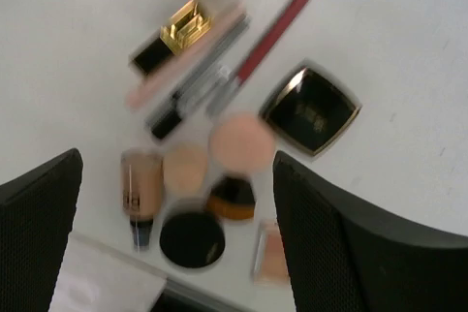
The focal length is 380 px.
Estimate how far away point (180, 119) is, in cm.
33.9
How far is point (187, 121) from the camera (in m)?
0.348
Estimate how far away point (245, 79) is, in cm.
33.0
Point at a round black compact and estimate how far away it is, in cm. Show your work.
Location: (193, 243)
Edge pixels: (160, 240), (224, 240)
Size in pixels = 224 − 160 = 64 px
Real size ≈ 6.0 cm
Depth = focal length × real size ÷ size in pixels = 380 × 6.0 ÷ 64 = 35.6 cm
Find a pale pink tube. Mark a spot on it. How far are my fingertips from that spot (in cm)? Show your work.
Where the fingertips would meet: at (176, 158), depth ≈ 14.9 cm
Pale pink tube: at (227, 18), depth ≈ 31.7 cm
Ahead = object depth − fingertip depth = 31.7 − 14.9 = 16.8 cm
Right of the fingertips ≈ 3.6 cm
Down from the fingertips ≈ -9.8 cm
Straight-line distance = √(ahead² + right² + down²) = √(16.8² + 3.6² + (-9.8)²) = 19.8 cm
